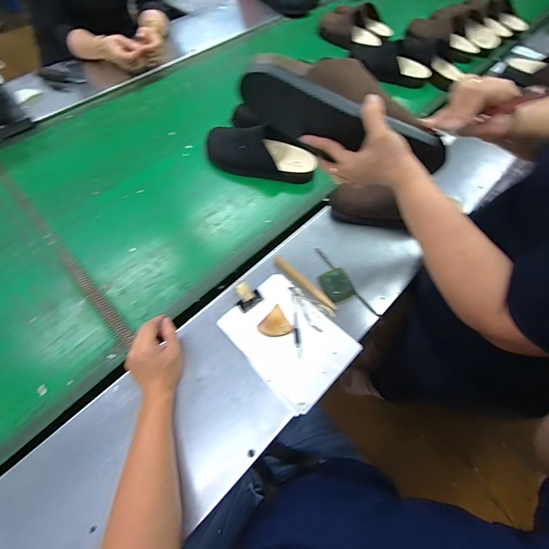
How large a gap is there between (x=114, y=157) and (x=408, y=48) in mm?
1043

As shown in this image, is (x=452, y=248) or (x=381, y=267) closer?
(x=452, y=248)

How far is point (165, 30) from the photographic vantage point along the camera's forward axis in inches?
40.24

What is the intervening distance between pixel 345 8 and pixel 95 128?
101.9 cm

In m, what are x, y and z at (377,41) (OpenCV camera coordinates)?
(0.369, -0.829, 1.026)

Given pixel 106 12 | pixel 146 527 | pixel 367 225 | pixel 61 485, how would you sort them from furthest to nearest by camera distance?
pixel 106 12
pixel 367 225
pixel 61 485
pixel 146 527

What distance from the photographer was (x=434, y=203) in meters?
0.342

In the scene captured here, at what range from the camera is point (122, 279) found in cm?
58.9

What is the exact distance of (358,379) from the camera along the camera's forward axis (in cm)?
111.9

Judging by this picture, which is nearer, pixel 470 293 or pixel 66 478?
pixel 470 293

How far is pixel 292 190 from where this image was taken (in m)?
0.737

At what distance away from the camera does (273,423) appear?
17.85 inches

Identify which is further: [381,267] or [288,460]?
[381,267]

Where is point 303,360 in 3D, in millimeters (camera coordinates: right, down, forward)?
(50, 148, 494)

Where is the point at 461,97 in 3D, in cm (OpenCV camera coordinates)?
(22.3, -21.1, 34.4)

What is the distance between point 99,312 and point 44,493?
0.279 metres

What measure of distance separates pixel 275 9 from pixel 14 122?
1.100m

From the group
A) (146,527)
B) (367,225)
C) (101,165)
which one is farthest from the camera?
(101,165)

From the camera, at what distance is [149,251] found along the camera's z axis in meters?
0.626

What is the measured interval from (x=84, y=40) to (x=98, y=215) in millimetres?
643

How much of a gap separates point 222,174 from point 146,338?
0.477 metres

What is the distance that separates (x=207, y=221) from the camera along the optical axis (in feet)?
2.209

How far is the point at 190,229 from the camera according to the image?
660mm
